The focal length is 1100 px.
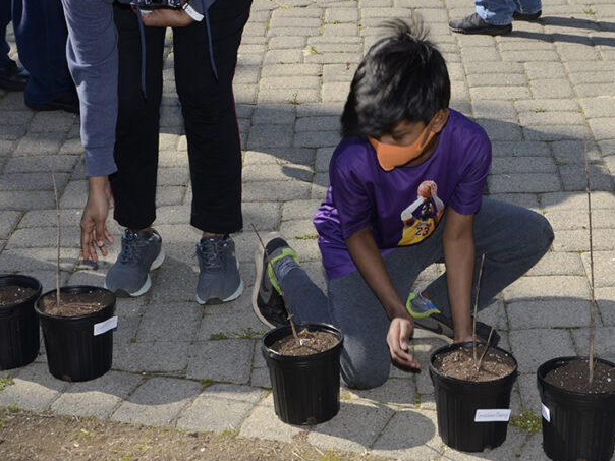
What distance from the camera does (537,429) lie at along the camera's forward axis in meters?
3.65

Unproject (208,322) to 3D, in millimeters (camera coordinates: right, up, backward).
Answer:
(-390, -361, -4378)

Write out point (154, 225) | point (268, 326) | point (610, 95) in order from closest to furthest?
point (268, 326)
point (154, 225)
point (610, 95)

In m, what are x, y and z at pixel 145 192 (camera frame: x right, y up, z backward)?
(-0.65, 0.15, -4.44)

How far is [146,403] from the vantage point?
3.89 meters

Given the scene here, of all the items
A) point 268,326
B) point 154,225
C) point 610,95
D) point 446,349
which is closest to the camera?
point 446,349

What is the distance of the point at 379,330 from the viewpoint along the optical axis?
3905 mm

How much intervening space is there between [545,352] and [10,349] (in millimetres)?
1947

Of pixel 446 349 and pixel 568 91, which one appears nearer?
pixel 446 349

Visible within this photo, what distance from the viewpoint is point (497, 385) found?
3.33 m

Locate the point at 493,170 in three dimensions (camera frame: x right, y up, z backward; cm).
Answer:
(93, 30, -543)

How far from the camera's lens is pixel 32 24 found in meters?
6.08

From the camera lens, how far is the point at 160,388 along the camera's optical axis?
399cm

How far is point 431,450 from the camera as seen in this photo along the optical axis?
141 inches

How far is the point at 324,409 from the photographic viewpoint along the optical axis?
3.69 meters

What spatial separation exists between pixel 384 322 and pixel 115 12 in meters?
1.47

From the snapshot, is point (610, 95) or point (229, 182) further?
point (610, 95)

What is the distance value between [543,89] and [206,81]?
2867 mm

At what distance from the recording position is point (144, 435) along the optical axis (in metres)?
3.74

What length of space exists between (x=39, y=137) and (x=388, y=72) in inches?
126

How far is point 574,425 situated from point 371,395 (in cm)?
81

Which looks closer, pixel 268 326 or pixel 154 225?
pixel 268 326

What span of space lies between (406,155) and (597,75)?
3350 mm
